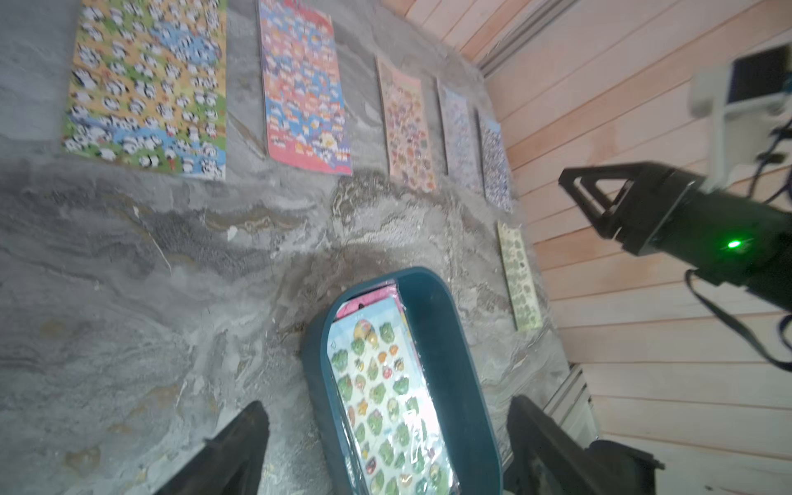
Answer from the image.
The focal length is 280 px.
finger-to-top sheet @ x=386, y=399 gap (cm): 18.9
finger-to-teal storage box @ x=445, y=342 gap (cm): 22.1
